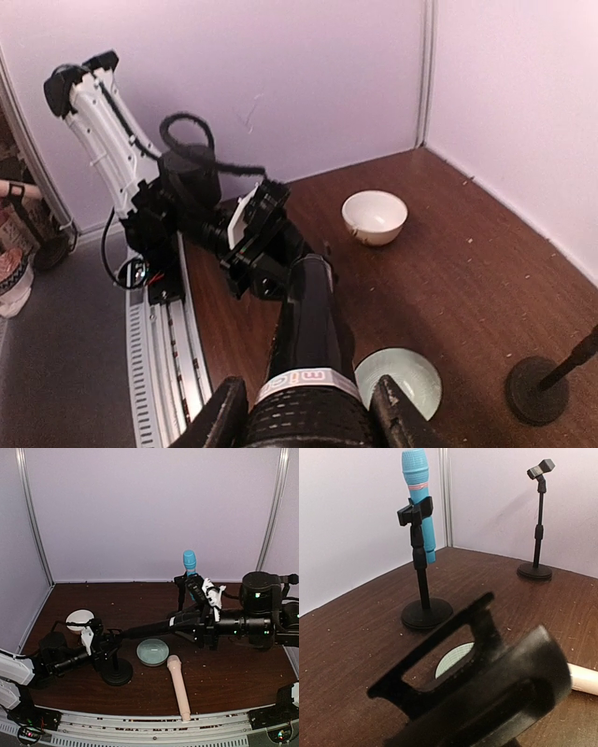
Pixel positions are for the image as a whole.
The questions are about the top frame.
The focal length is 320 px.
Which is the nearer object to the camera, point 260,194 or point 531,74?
point 260,194

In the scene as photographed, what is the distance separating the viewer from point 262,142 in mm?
751

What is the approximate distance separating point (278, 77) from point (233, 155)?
21.6 cm

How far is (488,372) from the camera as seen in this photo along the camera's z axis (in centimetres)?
36.8

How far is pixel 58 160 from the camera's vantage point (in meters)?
0.560

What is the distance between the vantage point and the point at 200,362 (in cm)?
42.1

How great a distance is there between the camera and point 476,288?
0.484 m

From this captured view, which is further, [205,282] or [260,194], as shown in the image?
[205,282]

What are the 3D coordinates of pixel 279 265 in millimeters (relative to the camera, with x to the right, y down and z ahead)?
(-24, 43, 312)

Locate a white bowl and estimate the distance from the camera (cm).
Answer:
[373,218], 60.3 cm

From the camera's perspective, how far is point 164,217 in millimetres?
369

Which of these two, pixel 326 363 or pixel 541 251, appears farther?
pixel 541 251

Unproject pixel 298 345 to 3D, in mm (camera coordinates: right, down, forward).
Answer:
(-2, 43, 104)

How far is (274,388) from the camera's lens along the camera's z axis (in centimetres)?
8.4

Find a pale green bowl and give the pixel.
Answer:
[401,381]

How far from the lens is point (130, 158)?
0.356 meters

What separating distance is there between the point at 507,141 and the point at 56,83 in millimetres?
870

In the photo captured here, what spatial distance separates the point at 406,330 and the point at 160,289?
0.421 metres

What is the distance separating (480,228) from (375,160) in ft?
1.114

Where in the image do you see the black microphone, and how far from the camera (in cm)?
(308, 318), 12.4 cm
